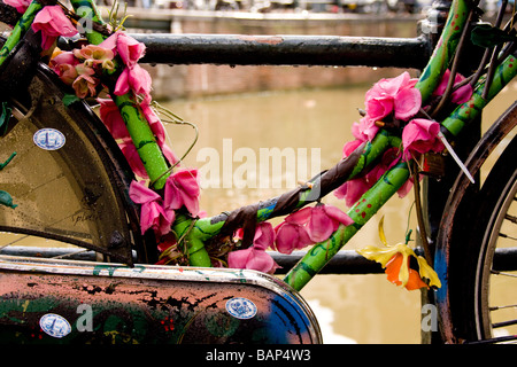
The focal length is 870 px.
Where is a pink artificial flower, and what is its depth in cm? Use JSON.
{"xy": [132, 68], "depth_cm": 113.5}
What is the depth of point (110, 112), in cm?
119.6
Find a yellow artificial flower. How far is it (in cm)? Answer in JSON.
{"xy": [401, 264], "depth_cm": 115.2}
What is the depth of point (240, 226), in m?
1.182
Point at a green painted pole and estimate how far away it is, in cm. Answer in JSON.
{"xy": [350, 231], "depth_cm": 118.1}
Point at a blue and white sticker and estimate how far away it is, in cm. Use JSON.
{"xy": [49, 139], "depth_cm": 111.6}
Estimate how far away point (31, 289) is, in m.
1.091
